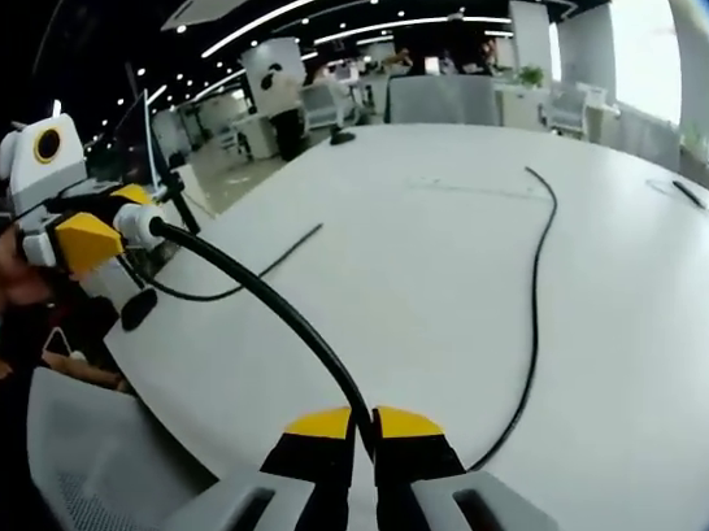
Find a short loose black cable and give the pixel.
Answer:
(279, 260)

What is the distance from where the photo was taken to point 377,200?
0.520 metres

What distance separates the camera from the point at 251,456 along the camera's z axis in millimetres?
199

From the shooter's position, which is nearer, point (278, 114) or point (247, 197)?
point (247, 197)

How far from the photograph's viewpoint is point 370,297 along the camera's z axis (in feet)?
1.082

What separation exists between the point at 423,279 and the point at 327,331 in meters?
0.134

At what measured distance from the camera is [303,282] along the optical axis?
0.376 metres

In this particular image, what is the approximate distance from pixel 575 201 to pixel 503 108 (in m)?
3.028

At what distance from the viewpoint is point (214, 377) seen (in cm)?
27.6

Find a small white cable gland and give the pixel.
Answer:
(143, 225)

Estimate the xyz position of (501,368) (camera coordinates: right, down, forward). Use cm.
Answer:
(14.1, 9.7, 22.2)

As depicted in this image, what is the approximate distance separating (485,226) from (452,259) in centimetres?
9.9

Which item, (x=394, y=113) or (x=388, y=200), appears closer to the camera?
(x=388, y=200)

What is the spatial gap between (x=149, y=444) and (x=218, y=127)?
5925 millimetres

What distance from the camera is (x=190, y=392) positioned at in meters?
0.262

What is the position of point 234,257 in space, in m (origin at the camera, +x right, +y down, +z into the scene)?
(-0.219, -0.015, 0.469)

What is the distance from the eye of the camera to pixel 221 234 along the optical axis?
1.834ft

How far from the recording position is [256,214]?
0.593m
